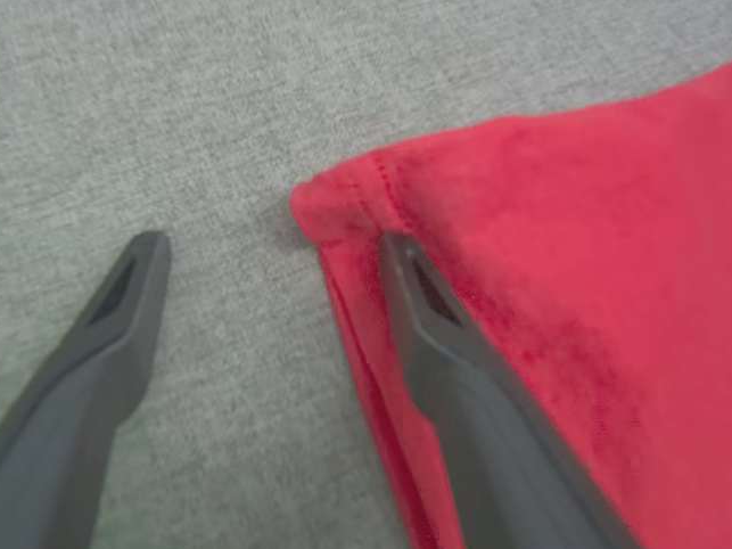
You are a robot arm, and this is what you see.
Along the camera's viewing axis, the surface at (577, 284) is 120 millimeters out.
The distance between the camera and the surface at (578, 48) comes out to 142 millimeters.
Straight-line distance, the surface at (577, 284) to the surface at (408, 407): 44 millimeters.
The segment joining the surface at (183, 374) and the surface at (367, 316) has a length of 35 millimeters.
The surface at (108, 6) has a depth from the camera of 115 millimeters.
